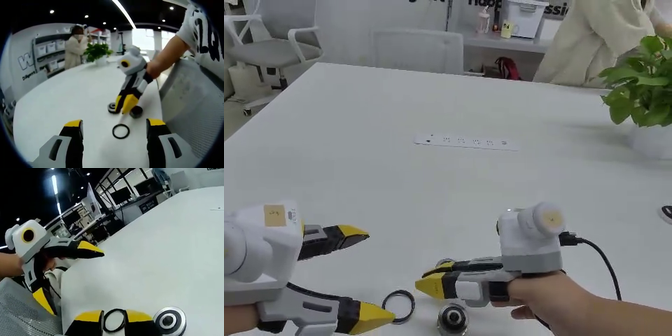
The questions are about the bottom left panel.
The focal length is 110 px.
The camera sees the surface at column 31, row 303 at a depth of 217 mm.
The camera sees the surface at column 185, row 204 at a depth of 446 mm.
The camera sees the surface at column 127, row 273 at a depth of 251 mm.
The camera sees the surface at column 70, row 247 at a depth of 195 mm.
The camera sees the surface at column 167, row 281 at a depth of 167 mm.
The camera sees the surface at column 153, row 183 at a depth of 1981 mm.
